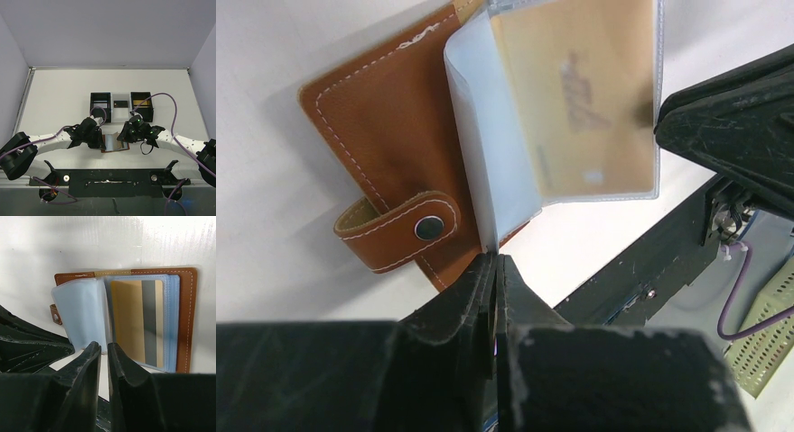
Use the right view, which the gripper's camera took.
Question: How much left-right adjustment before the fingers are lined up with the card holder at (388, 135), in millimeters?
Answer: left 34 mm

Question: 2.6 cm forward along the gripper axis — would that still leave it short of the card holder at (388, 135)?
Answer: no

